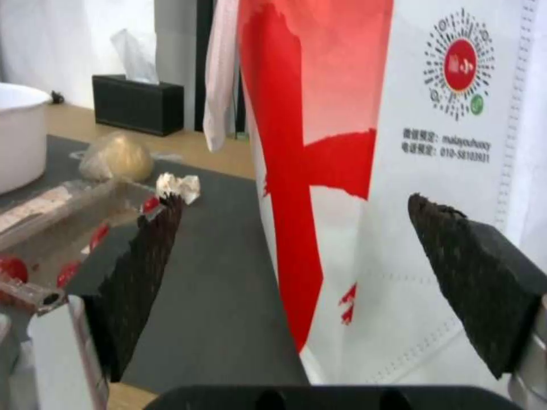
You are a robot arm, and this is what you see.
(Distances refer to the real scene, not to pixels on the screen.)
The straight-line distance between pixel (x=188, y=319) and pixel (x=212, y=191) is 263 mm.
Pixel (x=189, y=339) and pixel (x=427, y=263) are 209 mm apart.
In this photo, of pixel (x=189, y=339) and pixel (x=496, y=102), the more distant one is pixel (x=189, y=339).
Of the two, pixel (x=427, y=263) and pixel (x=212, y=191), the farther is pixel (x=212, y=191).
From the lens, pixel (x=401, y=18) is about 156 mm away.
Out of pixel (x=188, y=319) and pixel (x=311, y=114), the one further from the camera is pixel (x=188, y=319).
